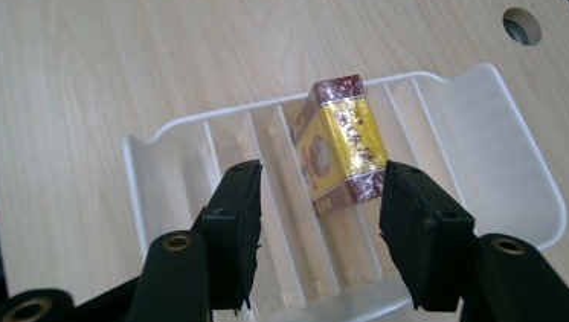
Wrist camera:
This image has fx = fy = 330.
How much distance separates the camera from the spot at pixel <244, 93>? In inches, please. Roughly is fine.
11

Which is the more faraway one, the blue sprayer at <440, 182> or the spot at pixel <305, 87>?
Not found

Find the tray and give the pixel.
<218, 116>

Report the depth value at the spot at pixel <504, 244>. In inches, please. Roughly is fine.
3

